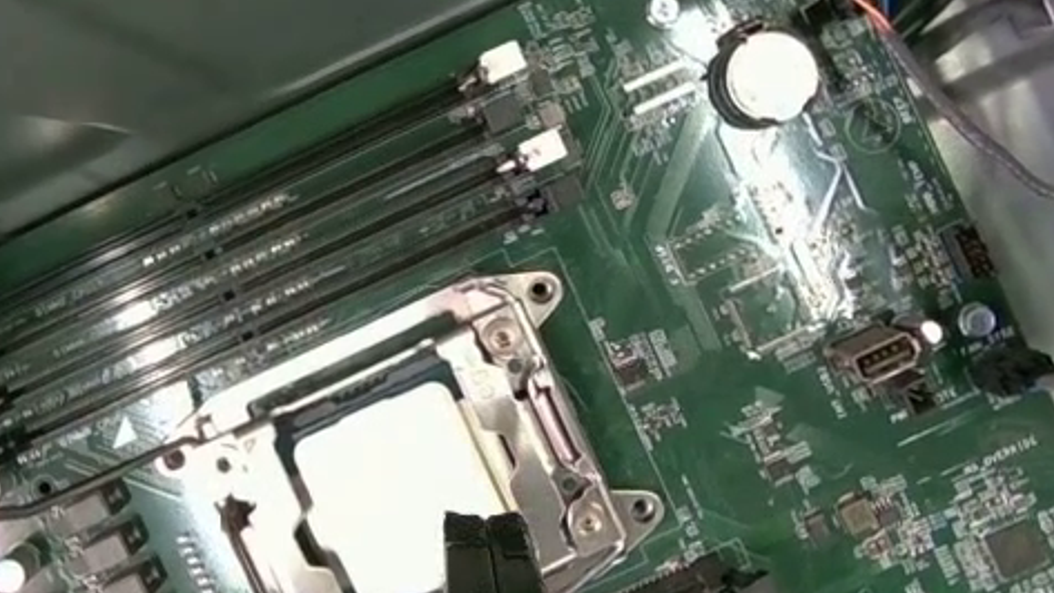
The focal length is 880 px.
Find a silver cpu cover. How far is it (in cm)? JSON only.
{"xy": [333, 462], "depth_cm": 19.6}
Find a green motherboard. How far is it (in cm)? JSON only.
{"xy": [774, 322], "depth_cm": 20.2}
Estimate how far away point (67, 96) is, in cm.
13.5
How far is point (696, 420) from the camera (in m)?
0.202
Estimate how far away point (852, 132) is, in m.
0.201
